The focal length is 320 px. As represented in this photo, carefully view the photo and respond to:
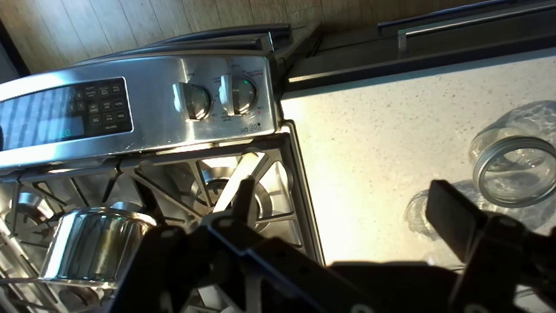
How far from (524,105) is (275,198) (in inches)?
13.85

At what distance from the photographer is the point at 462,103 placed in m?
0.41

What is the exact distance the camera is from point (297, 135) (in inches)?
18.45

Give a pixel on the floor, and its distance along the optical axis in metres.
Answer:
[152, 21], 1.415 metres

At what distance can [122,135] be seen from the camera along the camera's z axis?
502 millimetres

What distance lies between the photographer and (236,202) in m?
0.13

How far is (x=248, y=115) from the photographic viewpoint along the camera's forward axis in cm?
44.4

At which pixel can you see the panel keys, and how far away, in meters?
(104, 104), 0.503 meters

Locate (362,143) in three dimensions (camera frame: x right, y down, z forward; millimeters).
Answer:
(117, -21, 456)

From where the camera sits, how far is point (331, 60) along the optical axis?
53.6 centimetres

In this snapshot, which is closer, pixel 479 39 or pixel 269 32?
pixel 479 39

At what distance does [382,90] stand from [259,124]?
17.0 centimetres

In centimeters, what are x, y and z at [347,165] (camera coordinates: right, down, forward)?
(10.1, 1.1, 47.7)

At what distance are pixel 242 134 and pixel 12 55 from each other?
5.863 ft

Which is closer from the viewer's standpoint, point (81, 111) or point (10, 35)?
point (81, 111)

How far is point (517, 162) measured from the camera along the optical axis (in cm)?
42.5

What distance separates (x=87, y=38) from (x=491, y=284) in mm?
1834

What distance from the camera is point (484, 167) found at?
0.37 m

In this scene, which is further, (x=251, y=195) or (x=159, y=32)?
(x=159, y=32)
